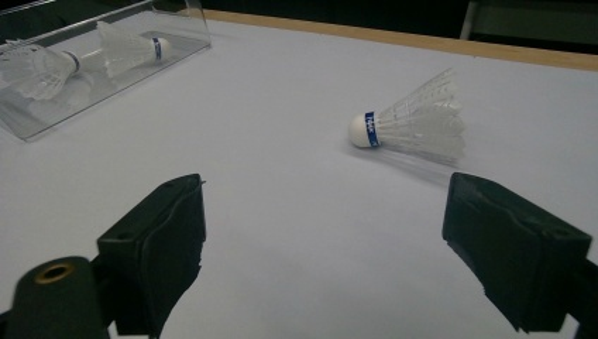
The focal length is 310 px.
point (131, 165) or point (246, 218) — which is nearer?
point (246, 218)

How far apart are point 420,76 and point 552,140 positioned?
0.428 feet

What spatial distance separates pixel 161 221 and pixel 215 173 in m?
0.165

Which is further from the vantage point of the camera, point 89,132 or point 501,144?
point 89,132

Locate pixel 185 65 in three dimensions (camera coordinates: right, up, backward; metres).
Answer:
(-0.139, 0.129, -0.378)

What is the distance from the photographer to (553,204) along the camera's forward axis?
18.8cm

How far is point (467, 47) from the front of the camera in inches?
14.41

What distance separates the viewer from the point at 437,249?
6.75 inches

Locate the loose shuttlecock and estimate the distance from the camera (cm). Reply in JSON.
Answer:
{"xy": [412, 127], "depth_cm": 20.9}

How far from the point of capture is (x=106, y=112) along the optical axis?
1.024ft

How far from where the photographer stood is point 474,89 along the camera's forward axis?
0.289m

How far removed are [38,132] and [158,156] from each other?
0.143 m

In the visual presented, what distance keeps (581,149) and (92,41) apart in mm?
456

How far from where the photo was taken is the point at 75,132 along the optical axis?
11.39 inches

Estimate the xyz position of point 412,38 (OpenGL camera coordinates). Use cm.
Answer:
(14.7, 16.9, -39.1)

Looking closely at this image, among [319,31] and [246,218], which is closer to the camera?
[246,218]

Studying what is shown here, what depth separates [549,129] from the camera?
240 millimetres

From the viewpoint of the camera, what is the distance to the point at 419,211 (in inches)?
7.54
